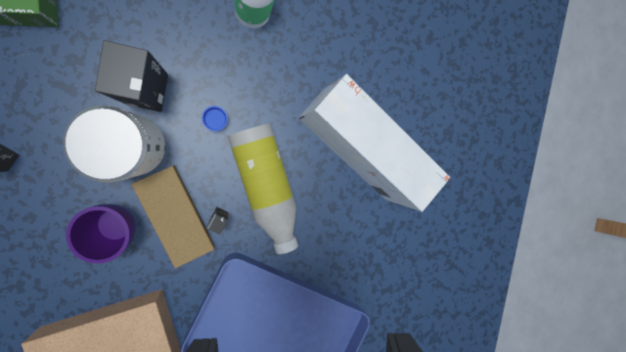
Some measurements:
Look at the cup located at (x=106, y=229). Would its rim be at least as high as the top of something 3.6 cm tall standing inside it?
yes
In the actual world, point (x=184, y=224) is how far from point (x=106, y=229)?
approx. 9.7 cm
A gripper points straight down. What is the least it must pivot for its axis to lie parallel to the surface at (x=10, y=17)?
approx. 1 deg
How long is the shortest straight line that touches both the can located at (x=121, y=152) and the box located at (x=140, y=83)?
approx. 1.0 cm
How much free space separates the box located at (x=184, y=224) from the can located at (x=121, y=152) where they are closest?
approx. 0.5 cm
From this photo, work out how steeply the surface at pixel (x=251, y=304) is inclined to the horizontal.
approx. 0 deg
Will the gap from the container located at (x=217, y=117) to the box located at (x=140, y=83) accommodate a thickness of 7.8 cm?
no
